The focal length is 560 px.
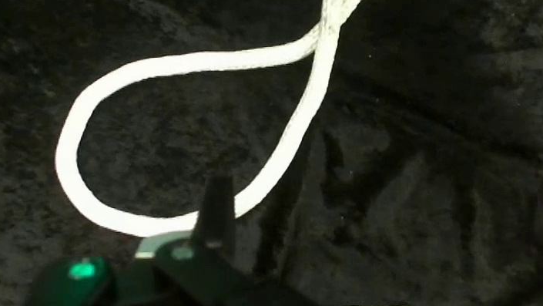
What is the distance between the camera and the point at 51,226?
1.337 ft

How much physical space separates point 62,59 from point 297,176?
194mm

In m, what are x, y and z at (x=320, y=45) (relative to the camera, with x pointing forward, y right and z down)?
(0.391, 0.034, -0.076)

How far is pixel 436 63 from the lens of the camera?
40.1 cm

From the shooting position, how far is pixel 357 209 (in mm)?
395

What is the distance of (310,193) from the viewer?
1.307 feet

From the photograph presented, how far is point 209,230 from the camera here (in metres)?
0.128

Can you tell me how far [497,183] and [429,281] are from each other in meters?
0.083

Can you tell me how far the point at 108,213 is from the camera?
0.400 metres

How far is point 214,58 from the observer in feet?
1.332

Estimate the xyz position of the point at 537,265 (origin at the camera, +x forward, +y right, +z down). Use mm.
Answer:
(385, 180, 76)

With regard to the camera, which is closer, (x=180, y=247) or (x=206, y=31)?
(x=180, y=247)

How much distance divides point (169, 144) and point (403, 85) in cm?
17.3

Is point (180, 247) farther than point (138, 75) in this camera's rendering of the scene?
No

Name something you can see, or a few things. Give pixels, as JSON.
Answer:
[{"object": "rope", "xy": [221, 61]}]

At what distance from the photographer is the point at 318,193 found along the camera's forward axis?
0.398 meters

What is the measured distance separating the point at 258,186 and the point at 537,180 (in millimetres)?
193

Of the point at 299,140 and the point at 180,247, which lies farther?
the point at 299,140
